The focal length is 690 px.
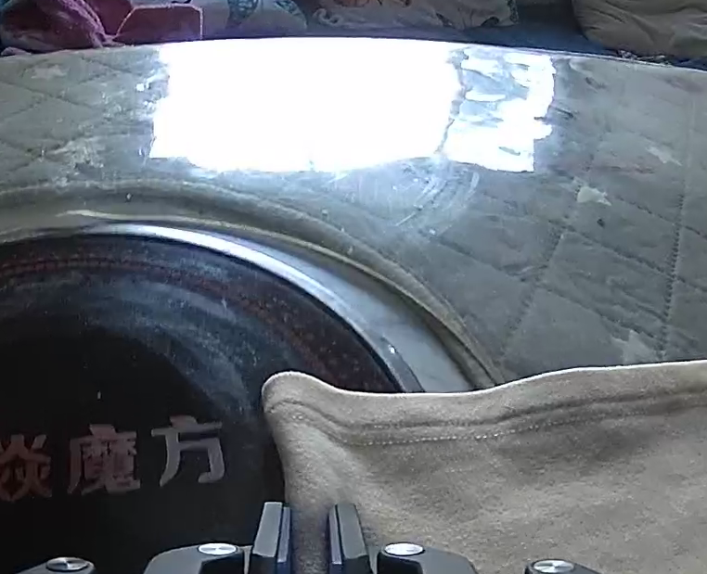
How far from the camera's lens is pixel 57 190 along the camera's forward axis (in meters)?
0.27

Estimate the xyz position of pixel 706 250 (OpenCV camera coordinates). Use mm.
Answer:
(173, -21, 305)

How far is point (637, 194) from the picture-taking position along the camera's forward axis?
13.39 inches

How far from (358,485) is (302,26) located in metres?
1.46

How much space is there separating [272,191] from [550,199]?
0.429 feet

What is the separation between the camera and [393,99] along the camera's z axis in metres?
0.39

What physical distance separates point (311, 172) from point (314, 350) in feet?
0.38

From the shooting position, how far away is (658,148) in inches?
15.62

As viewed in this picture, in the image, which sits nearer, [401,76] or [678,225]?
[678,225]

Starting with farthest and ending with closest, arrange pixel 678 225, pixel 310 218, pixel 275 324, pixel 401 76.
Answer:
pixel 401 76 → pixel 678 225 → pixel 310 218 → pixel 275 324

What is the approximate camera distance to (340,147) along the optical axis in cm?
32.9

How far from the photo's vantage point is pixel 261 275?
24.5 cm

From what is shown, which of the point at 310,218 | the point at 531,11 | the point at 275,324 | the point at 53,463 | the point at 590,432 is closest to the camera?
the point at 53,463

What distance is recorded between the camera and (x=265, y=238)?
262 mm

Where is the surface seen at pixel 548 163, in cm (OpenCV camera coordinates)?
(10.3, -6.6, 34.8)

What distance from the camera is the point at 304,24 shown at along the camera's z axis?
1474 mm

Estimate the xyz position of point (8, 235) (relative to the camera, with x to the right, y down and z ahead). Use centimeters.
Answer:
(-13.5, -2.2, 24.6)

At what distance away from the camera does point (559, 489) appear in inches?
7.16

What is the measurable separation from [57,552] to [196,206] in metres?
0.16

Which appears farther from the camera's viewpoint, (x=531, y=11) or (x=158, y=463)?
(x=531, y=11)

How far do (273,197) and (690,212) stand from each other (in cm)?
21.9

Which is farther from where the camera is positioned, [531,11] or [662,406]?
[531,11]
